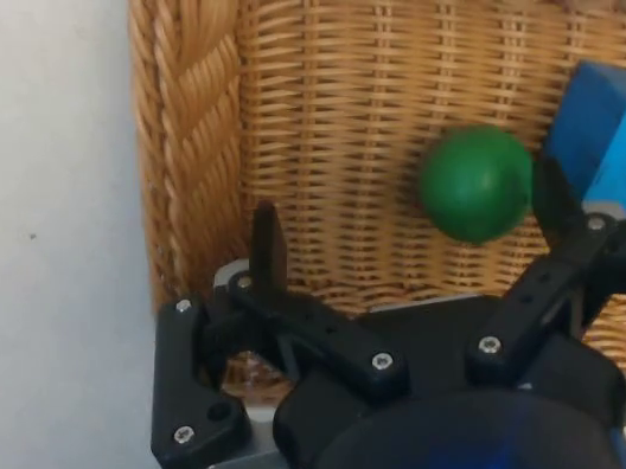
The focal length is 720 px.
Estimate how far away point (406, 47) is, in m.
0.271
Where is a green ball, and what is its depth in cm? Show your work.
Location: (477, 172)
Edge pixels: (476, 126), (476, 243)
Span in the image = 243 - 126 = 117 px
True span: about 4.4 cm
Depth = focal length * true span / span in the image = 720 * 4.4 / 117 = 27.1 cm
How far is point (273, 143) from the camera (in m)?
0.291
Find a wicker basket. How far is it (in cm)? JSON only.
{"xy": [306, 105], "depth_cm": 28.1}
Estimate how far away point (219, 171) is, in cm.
27.8
